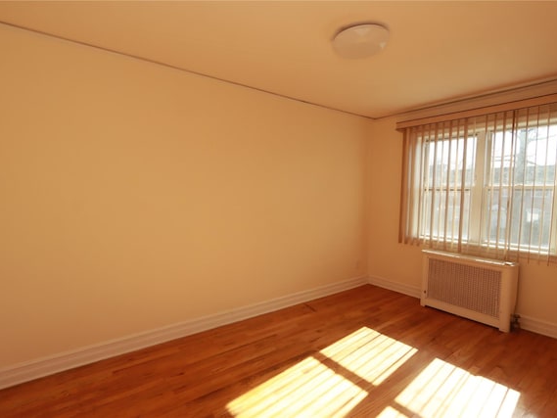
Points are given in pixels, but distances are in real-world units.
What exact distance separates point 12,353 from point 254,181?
7.77 ft

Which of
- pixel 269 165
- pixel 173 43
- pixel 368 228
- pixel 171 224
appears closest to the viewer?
pixel 173 43

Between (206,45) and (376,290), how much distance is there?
12.0ft

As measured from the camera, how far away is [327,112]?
3796 mm

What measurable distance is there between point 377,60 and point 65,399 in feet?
10.9

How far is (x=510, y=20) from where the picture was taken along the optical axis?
6.17 feet

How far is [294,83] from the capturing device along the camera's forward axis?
296 centimetres

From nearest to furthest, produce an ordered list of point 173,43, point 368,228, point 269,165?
point 173,43 → point 269,165 → point 368,228

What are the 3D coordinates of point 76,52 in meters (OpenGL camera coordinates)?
(-1.49, 1.15, -2.09)

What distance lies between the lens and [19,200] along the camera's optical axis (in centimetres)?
192

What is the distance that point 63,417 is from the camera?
66.6 inches

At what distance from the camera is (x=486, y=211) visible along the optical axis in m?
3.29

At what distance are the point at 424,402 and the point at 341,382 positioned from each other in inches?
21.0

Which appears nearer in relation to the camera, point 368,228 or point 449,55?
point 449,55

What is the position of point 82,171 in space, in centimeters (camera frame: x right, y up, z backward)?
(-148, 28, -215)

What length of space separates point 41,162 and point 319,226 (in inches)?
115

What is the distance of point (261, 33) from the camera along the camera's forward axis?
6.66 feet

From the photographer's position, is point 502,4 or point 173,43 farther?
point 173,43

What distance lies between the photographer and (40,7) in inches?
66.9

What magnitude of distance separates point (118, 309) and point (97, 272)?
1.21ft

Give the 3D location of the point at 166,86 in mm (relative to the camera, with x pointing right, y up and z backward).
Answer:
(-975, 1064, -2507)

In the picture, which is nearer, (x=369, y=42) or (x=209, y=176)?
(x=369, y=42)

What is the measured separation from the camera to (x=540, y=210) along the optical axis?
116 inches
